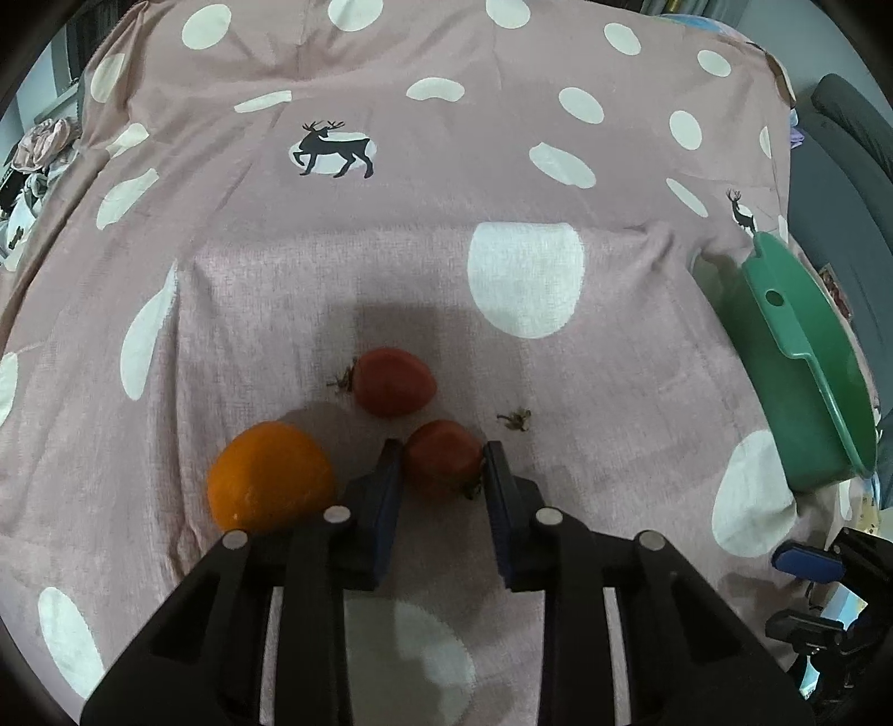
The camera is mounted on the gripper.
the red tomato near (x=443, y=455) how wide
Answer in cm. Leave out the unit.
2.6
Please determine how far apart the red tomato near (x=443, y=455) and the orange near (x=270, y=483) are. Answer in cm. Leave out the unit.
5.3
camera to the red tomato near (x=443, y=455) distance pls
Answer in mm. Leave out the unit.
106
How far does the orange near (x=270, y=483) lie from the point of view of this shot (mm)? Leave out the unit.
80
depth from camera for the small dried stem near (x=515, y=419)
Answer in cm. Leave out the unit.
14.1
